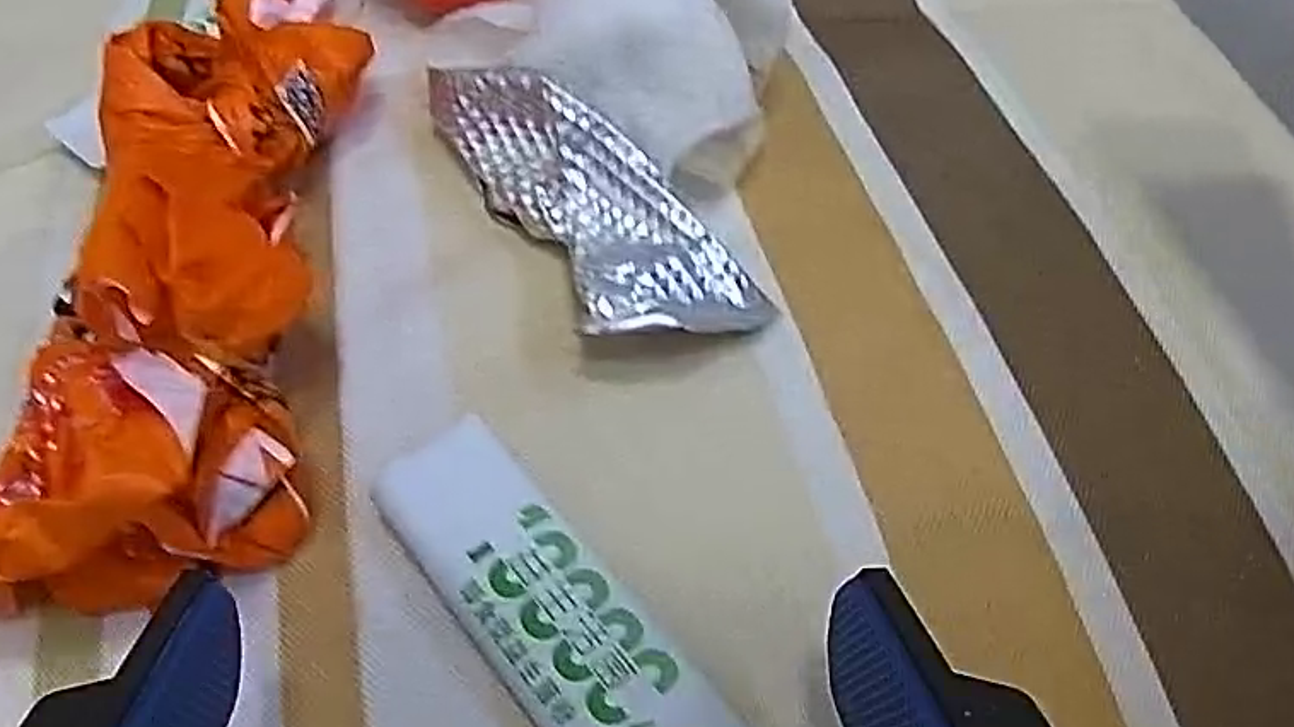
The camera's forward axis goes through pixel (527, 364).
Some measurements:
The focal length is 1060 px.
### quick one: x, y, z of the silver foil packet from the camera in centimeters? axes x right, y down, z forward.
(1.1, -1.5, 17.0)

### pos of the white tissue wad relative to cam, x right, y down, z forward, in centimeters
(2.1, -5.0, 18.3)

